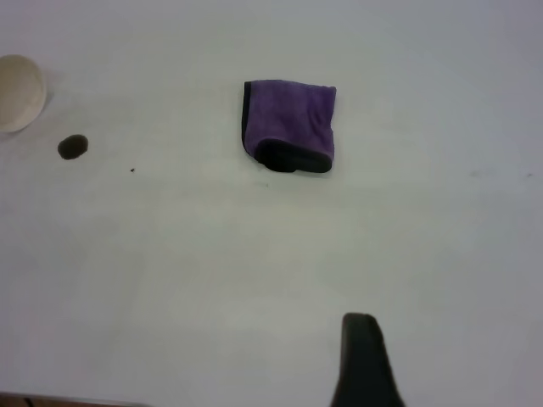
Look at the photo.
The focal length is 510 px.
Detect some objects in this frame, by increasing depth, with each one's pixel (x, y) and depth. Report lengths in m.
- purple cloth: [286, 125], 0.587 m
- white bowl: [23, 88], 0.647 m

